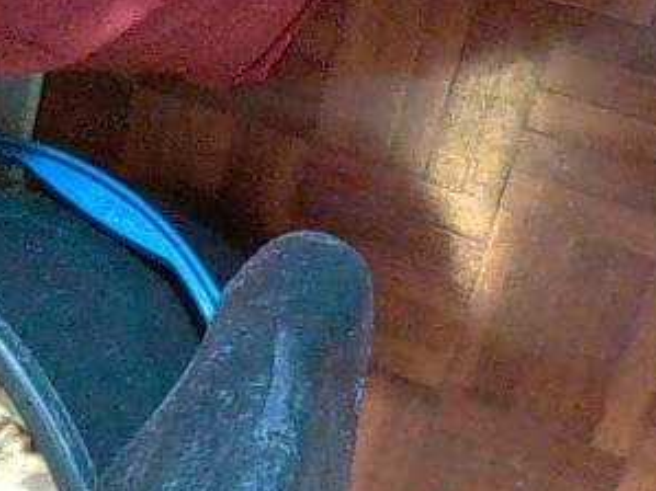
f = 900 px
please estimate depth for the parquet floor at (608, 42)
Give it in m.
Around 0.499 m.
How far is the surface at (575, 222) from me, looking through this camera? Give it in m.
Around 0.527 m.
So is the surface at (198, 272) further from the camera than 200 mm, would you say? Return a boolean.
True
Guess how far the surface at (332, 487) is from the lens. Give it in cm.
Around 7.8 cm.
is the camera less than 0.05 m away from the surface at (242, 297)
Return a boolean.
False
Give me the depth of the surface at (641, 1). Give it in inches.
Around 19.2 in.
